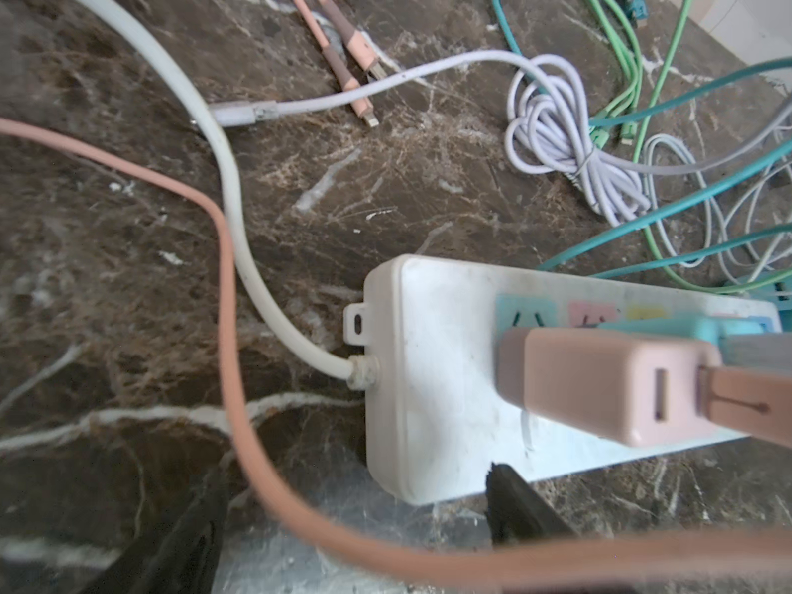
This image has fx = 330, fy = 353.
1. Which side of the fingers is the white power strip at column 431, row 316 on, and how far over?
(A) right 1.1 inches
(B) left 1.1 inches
(A)
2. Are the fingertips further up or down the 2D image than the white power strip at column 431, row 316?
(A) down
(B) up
(A)
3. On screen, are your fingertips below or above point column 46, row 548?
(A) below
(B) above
(B)
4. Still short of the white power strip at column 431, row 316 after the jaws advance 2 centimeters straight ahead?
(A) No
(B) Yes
(B)
